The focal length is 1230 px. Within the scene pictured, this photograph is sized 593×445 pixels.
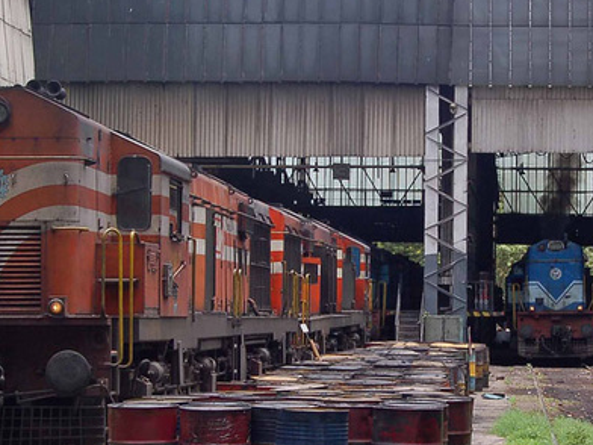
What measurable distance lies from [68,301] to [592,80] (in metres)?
23.9

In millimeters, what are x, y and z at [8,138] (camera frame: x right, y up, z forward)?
(-2983, 867, 12864)

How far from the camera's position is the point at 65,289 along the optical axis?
40.9ft

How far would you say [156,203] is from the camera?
13.8 metres

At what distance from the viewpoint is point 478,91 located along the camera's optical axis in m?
34.2

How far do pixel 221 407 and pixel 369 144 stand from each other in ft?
81.6

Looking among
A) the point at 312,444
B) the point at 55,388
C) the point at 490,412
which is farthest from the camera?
the point at 490,412

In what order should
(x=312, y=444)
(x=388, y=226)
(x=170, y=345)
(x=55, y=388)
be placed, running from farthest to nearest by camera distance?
(x=388, y=226)
(x=170, y=345)
(x=55, y=388)
(x=312, y=444)

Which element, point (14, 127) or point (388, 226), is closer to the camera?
point (14, 127)

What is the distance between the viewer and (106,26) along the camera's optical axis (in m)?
34.0

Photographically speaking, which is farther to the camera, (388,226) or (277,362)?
(388,226)

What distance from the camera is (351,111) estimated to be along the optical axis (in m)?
34.2

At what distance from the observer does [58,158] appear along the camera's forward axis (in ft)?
41.5

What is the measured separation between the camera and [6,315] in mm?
12376

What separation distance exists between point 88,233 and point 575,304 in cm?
2886

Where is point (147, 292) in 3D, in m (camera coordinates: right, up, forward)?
(-1.61, -0.76, 13.35)

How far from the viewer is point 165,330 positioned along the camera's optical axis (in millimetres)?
13925

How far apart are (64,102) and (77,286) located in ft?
7.69

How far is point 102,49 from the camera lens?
33950mm

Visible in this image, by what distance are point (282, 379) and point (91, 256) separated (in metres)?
2.46

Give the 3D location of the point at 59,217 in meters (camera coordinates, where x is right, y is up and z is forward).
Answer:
(-2.40, 0.05, 12.54)

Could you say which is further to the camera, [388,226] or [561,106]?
[388,226]

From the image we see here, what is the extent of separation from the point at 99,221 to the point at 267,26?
21382 millimetres
